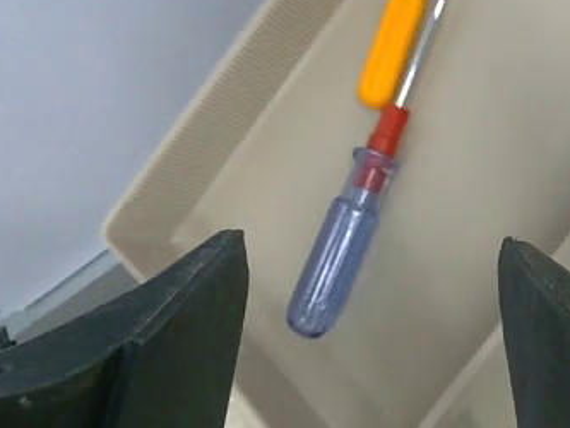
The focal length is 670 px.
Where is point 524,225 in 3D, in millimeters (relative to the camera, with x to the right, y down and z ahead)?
(94, 5, 256)

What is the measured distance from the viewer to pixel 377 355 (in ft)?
0.923

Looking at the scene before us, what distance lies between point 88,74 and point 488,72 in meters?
0.277

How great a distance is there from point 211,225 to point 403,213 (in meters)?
0.098

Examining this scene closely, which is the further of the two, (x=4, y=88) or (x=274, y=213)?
(x=4, y=88)

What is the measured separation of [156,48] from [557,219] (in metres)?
0.295

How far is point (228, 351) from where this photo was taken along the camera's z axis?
135mm

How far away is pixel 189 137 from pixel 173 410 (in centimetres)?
21.3

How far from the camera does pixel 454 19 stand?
0.279 meters

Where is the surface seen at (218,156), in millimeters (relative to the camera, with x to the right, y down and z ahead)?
(-31, -27, 323)

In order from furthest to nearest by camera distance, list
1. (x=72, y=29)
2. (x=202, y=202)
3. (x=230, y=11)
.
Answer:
(x=230, y=11), (x=72, y=29), (x=202, y=202)

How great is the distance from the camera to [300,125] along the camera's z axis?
31.2 centimetres

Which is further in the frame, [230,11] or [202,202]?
[230,11]

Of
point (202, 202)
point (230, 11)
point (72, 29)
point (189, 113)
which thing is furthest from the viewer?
point (230, 11)

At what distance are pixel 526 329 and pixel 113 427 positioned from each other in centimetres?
7.1

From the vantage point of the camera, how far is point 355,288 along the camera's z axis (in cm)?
29.1

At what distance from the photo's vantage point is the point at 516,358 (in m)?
0.124

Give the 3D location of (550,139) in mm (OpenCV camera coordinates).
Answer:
(105, -29, 253)

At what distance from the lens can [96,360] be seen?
82 mm

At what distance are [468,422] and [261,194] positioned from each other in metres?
0.145

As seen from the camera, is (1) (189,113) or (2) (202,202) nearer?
(1) (189,113)

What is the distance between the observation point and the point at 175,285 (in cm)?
11.3

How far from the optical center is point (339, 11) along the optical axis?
305mm
